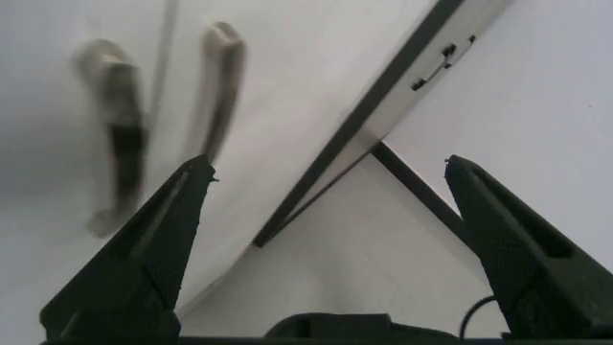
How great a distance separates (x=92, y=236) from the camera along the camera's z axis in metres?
0.187

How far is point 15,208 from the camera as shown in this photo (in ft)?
0.441

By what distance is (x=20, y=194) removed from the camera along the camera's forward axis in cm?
13.2

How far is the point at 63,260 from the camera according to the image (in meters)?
0.181

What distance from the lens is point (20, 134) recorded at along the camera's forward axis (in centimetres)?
11.7

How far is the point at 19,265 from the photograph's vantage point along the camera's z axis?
158mm

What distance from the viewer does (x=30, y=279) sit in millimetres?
171

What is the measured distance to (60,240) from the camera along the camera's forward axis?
168mm

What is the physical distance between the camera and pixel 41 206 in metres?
0.144
